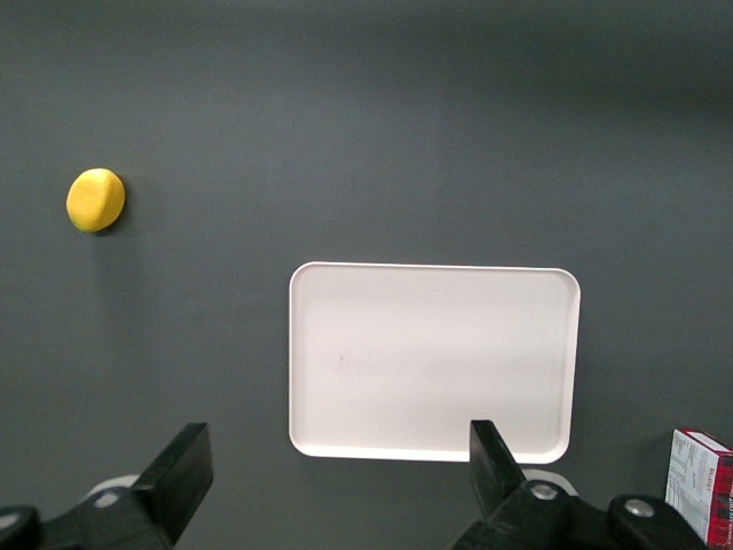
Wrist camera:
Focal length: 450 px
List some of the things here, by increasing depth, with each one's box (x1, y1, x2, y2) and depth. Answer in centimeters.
red and white box: [665, 429, 733, 550]; 54.2 cm
yellow round object: [66, 168, 125, 233]; 56.6 cm
white rectangular tray: [290, 262, 580, 464]; 60.0 cm

